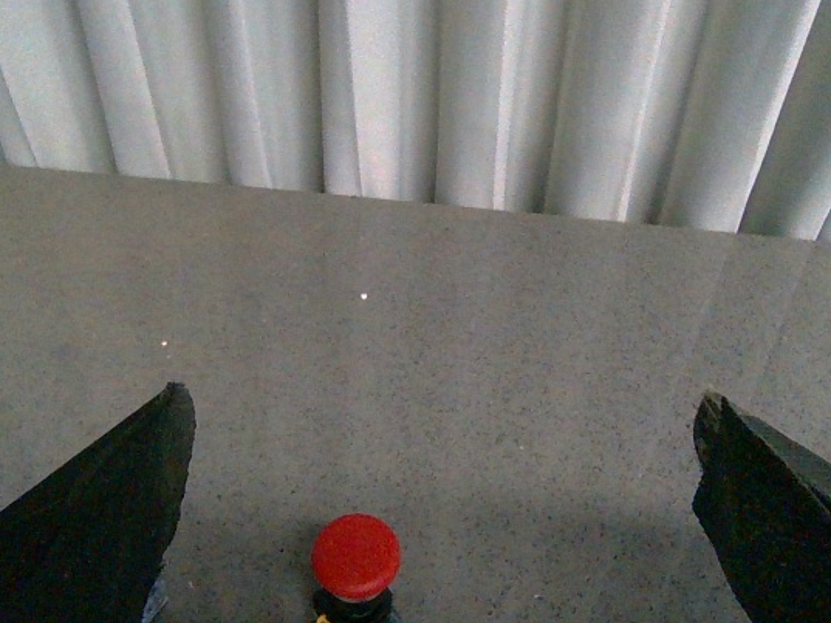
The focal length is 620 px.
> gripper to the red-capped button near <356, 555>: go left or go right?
In this image, the red-capped button near <356, 555> sits on the gripper's left.
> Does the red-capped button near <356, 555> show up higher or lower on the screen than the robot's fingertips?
In the image, the red-capped button near <356, 555> appears lower than the robot's fingertips.
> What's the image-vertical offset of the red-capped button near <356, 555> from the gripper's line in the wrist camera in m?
From the hand camera's perspective, the red-capped button near <356, 555> is offset from the gripper centerline by 0.163 m down.
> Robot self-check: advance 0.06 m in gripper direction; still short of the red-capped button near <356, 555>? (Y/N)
Y
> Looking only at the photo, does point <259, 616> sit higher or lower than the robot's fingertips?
Point <259, 616> is lower in the photo.
